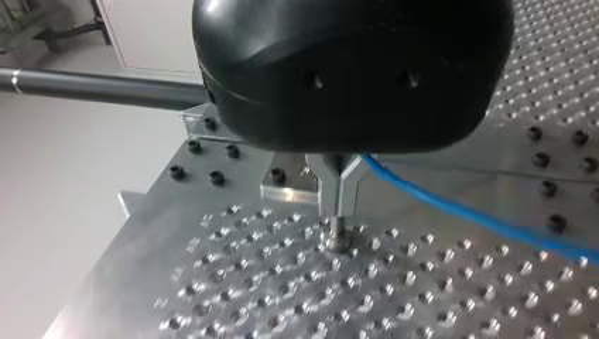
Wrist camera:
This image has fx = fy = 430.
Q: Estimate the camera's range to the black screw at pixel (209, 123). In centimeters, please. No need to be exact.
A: 34
